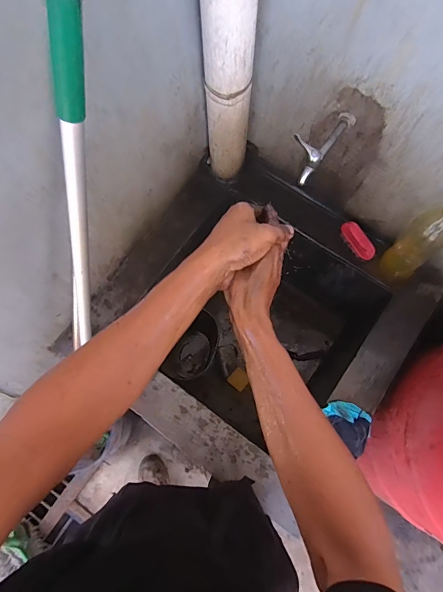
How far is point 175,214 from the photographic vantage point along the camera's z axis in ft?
4.00

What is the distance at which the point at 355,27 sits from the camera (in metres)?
0.67

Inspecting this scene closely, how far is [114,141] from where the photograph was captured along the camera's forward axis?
765mm

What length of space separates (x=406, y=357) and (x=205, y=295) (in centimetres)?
103.9

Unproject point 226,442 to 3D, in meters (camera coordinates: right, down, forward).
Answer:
(0.013, 0.389, 0.996)

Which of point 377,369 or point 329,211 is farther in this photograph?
point 377,369

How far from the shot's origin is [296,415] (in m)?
0.38

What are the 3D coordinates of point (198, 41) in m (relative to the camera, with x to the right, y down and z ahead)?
(-0.049, -0.546, 0.802)

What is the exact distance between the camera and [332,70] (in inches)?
29.99

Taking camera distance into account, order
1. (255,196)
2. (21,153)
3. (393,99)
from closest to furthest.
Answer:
(21,153) < (393,99) < (255,196)

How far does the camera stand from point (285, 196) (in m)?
1.22

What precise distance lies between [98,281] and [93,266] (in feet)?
0.20

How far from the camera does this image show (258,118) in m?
1.02

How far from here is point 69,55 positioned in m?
0.35

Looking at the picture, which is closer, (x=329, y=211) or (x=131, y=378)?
(x=131, y=378)

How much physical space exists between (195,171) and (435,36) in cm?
70.7

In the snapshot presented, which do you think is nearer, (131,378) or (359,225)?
(131,378)

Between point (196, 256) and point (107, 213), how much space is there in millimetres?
579

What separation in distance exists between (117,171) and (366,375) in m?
1.05

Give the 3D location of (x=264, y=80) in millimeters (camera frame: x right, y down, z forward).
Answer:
(103, -510, 884)

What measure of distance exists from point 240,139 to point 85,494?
4.431ft

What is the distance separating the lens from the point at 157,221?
1.14 m

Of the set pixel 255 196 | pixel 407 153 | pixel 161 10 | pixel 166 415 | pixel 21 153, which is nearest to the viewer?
pixel 21 153
